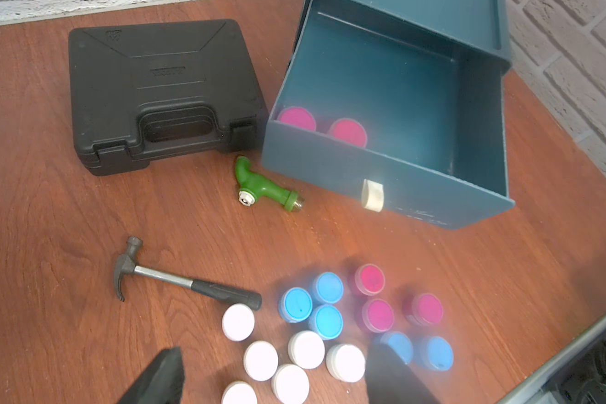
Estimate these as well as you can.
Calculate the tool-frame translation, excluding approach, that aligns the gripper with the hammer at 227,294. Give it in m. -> You'd move 0.058 meters left and 0.181 meters down.
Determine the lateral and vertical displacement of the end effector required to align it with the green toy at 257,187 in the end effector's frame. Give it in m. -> You'd move 0.025 meters left and 0.101 meters down.
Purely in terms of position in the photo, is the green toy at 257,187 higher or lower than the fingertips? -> In the photo, the green toy at 257,187 appears higher than the fingertips.
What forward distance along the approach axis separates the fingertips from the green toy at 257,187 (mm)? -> Close to 296 millimeters.
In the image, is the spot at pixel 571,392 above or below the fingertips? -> The spot at pixel 571,392 appears below the fingertips in the image.
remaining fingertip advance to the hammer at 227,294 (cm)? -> Looks like 20.0 centimeters.
